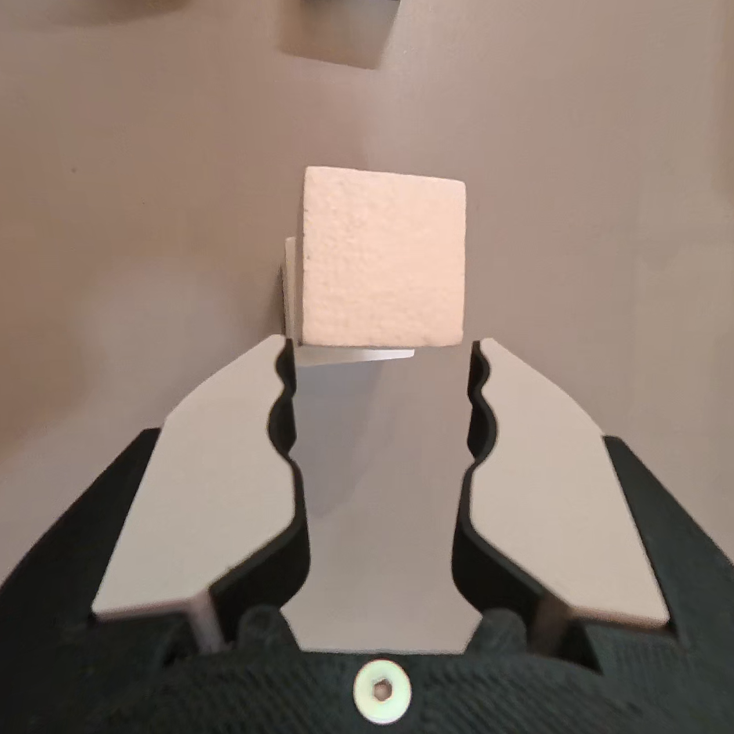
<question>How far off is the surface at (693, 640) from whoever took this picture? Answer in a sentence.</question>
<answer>The estimated depth of the surface at (693, 640) from the camera is 58 mm.</answer>
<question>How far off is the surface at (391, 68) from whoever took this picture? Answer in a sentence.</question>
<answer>The estimated depth of the surface at (391, 68) from the camera is 232 mm.</answer>
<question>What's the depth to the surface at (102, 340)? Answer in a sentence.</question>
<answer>From the viewpoint of this photo, the surface at (102, 340) is 210 mm away.</answer>
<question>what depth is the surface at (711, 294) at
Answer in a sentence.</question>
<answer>Relative to the camera, the surface at (711, 294) sits at a depth of 271 mm.</answer>
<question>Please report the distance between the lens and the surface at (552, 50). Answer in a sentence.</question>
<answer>The surface at (552, 50) is at a depth of 248 mm.</answer>
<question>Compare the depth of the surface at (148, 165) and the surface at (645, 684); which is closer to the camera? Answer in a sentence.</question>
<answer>Of the surface at (148, 165) and the surface at (645, 684), the shallower in depth is the surface at (645, 684).</answer>
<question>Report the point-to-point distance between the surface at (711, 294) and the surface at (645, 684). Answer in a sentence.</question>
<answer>The surface at (711, 294) and the surface at (645, 684) sit about 289 mm from each other.</answer>
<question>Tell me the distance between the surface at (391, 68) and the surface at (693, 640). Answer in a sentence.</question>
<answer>Going straight from the surface at (391, 68) to the surface at (693, 640) covers 254 mm.</answer>
